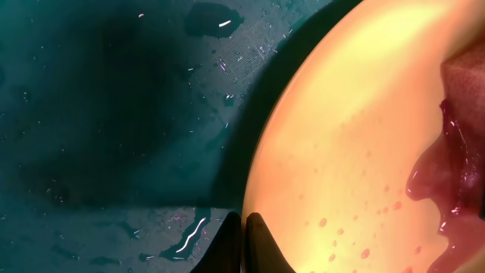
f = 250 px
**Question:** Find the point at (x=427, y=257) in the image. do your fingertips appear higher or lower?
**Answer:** higher

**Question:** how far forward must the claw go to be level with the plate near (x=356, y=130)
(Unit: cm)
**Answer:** ~3 cm

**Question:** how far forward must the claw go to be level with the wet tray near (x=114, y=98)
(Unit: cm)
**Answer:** ~1 cm

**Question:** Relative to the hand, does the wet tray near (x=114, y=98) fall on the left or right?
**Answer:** left

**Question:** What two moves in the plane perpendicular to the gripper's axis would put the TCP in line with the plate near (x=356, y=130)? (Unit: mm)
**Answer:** right by 51 mm / up by 27 mm

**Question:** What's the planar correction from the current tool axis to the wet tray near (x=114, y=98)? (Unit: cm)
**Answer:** left by 4 cm / up by 5 cm

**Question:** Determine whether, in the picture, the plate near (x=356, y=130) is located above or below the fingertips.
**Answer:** above

